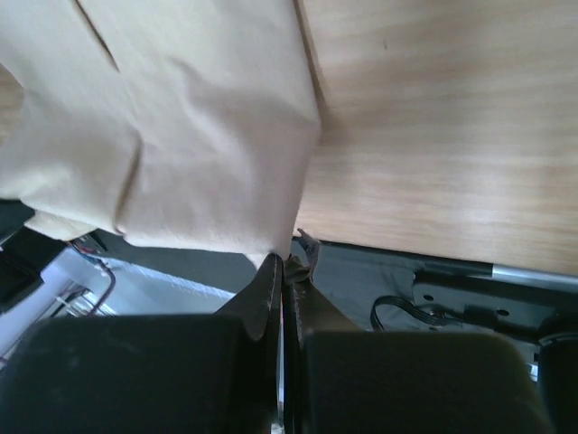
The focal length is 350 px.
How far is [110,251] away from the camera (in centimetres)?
49.3

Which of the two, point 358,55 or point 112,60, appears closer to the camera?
point 358,55

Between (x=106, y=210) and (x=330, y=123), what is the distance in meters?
0.156

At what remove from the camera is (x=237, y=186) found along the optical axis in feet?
0.621

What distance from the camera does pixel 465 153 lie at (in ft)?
0.486

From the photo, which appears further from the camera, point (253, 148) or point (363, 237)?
point (363, 237)

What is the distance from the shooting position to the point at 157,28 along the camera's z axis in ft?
0.553

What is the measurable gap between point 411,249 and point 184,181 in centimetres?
13.9

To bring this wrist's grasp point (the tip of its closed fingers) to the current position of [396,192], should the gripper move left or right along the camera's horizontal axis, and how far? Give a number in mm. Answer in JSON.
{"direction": "right", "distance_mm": 58}

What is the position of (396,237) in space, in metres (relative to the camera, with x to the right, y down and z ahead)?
(0.063, 0.012, 0.208)

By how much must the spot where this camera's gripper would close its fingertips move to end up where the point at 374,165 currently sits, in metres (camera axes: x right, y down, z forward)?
(0.044, -0.043, 0.026)

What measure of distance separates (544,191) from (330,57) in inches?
4.09

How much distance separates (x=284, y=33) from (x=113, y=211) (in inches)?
6.14

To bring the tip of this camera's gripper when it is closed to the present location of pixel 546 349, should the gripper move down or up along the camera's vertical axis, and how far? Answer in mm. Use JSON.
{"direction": "down", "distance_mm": 52}

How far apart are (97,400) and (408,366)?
27 mm

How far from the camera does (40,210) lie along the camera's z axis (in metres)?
0.249

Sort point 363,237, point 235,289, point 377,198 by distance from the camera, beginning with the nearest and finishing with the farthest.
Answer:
point 377,198
point 363,237
point 235,289

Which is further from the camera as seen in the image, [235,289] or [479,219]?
[235,289]

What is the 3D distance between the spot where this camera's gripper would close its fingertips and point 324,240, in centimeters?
10.0

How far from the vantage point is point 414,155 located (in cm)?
16.0

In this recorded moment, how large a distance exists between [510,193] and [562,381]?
93 mm

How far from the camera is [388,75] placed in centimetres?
13.8

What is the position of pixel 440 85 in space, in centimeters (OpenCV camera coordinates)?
(5.6, -4.9, 13.2)

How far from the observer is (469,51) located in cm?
11.9

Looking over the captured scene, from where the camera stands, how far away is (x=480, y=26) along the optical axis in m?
0.113

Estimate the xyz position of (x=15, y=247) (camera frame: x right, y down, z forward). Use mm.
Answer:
(-358, 40, 456)

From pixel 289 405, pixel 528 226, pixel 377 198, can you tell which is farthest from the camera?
pixel 377 198
